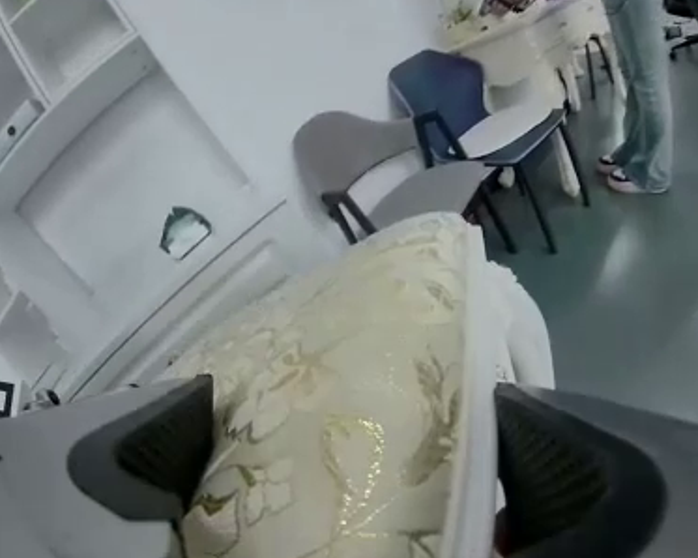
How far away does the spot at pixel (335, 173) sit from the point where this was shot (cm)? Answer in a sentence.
The depth of the spot at pixel (335, 173) is 96.2 cm.
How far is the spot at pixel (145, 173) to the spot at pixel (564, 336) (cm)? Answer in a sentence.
Measured in 3D, the distance from the spot at pixel (145, 173) to the spot at pixel (564, 336) is 145.4 cm.
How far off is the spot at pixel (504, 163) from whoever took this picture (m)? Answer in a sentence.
The spot at pixel (504, 163) lies at roughly 0.766 m from the camera.
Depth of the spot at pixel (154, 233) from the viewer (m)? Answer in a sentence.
The distance from the camera to the spot at pixel (154, 233) is 0.841 m.
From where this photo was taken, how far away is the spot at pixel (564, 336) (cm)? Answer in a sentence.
The z-distance from the camera to the spot at pixel (564, 336) is 76.9 cm.
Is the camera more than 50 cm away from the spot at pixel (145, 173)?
Yep
